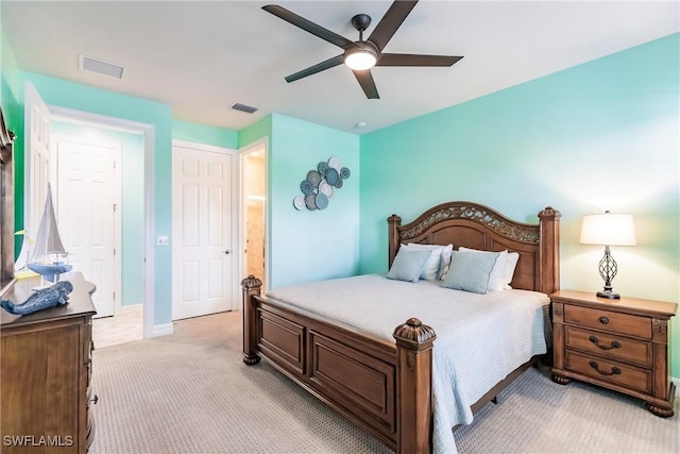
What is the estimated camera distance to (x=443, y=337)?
5.74 feet

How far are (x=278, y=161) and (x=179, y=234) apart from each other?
1742 mm

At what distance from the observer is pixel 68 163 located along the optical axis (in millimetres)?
4188

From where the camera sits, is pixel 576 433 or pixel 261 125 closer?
pixel 576 433

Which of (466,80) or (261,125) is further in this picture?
(261,125)

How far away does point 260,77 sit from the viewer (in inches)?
120

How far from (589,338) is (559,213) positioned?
110cm

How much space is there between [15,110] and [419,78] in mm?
3594

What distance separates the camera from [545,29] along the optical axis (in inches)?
90.4

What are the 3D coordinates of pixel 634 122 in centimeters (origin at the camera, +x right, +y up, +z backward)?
(240, 85, -257)

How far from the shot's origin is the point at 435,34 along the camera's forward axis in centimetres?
234

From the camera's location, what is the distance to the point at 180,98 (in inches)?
140

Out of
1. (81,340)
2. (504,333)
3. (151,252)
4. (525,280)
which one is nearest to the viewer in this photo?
(81,340)

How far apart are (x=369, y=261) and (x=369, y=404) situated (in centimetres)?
310

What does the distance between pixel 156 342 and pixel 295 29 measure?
3431 mm

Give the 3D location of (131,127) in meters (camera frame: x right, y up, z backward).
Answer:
(-2.33, 1.12, -3.53)

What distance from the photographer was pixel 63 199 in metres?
4.14

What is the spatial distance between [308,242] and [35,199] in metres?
2.76

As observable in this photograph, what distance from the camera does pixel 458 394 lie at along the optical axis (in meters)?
1.66

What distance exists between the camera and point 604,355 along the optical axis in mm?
2375

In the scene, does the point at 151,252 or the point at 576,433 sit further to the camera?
the point at 151,252

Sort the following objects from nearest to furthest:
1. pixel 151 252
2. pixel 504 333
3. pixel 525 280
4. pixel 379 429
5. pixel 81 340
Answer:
pixel 81 340 < pixel 379 429 < pixel 504 333 < pixel 525 280 < pixel 151 252

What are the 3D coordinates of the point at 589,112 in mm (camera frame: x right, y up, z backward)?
(2211, 1018, -2803)
